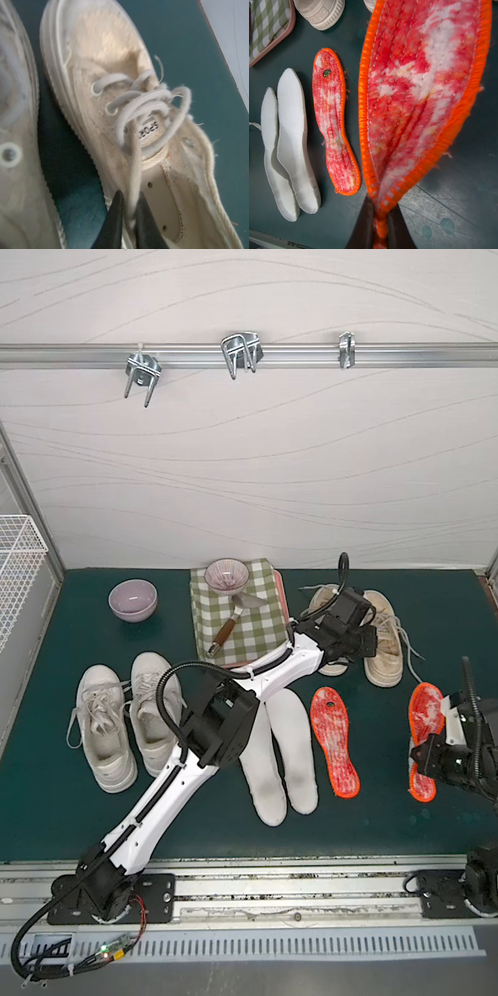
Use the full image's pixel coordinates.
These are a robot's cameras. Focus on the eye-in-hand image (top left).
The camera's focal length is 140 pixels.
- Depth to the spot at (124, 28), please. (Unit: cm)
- 13.0 cm
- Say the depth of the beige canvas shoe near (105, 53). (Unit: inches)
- 4.9 in
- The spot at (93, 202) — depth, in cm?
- 13.2 cm
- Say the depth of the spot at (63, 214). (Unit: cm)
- 12.0 cm
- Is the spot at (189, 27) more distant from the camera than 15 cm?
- Yes
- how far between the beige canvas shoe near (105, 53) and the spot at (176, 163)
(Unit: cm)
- 11.4 cm
